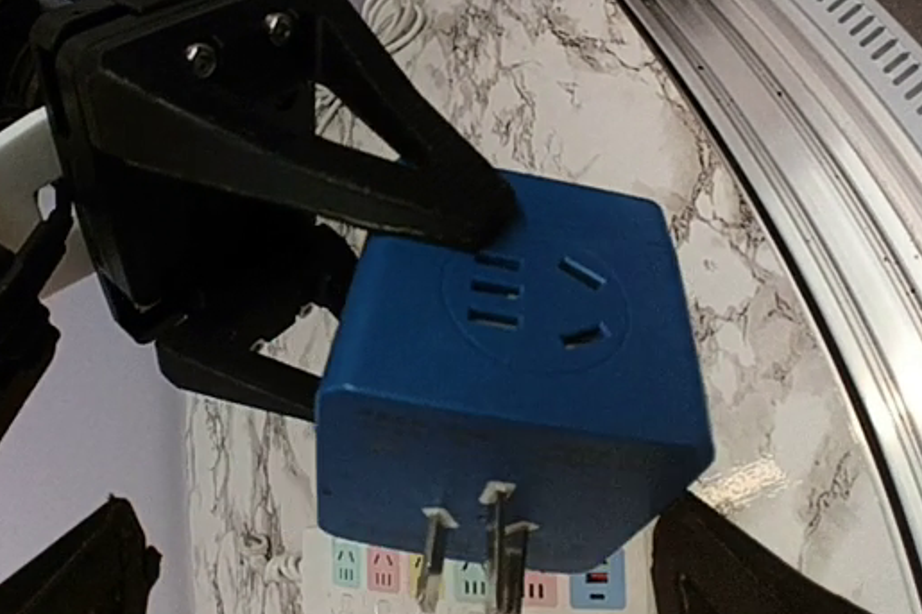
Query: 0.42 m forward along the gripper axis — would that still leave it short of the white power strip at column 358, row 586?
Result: Nope
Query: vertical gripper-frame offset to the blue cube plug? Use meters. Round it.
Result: Up by 0.03 m
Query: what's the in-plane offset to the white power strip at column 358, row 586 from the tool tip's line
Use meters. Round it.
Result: Left by 0.03 m, then down by 0.31 m
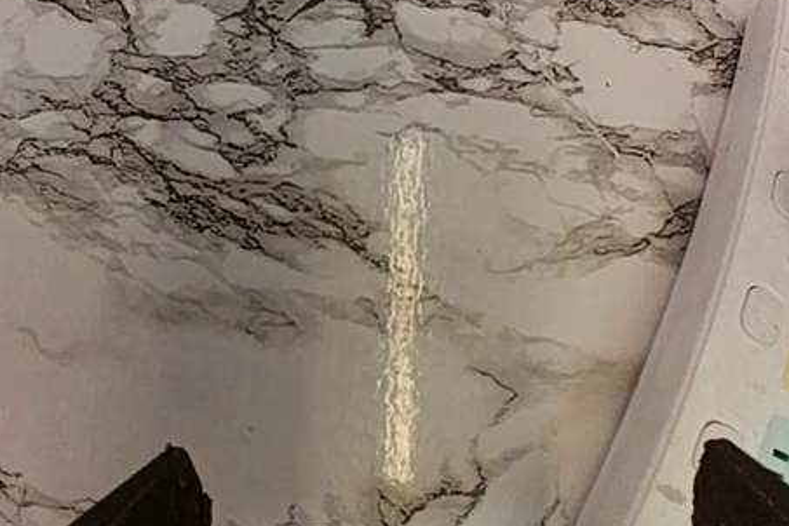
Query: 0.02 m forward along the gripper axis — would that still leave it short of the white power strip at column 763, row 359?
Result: Yep
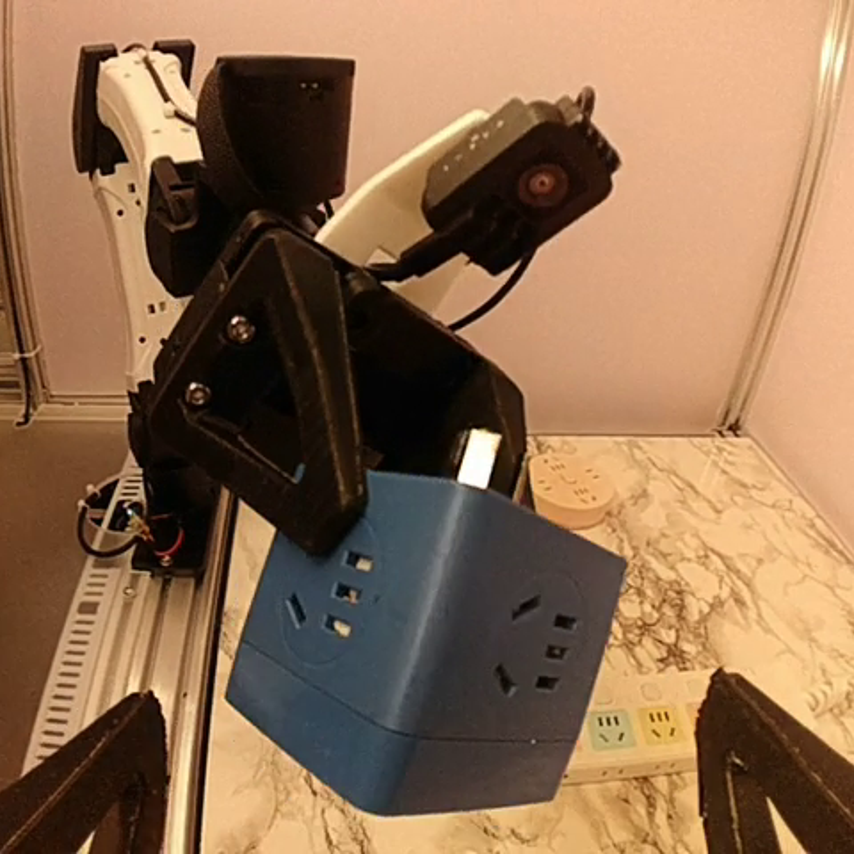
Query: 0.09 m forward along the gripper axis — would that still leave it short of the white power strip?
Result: Yep
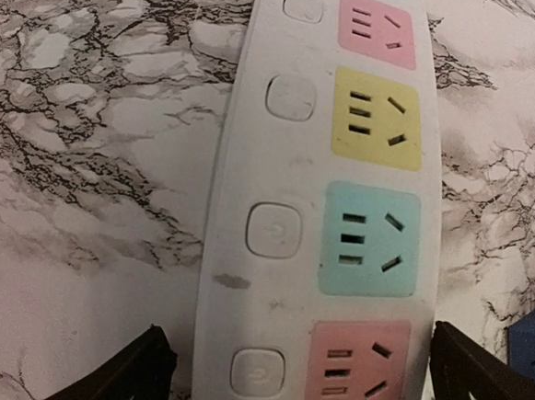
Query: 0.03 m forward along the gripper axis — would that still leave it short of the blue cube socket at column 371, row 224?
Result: Nope
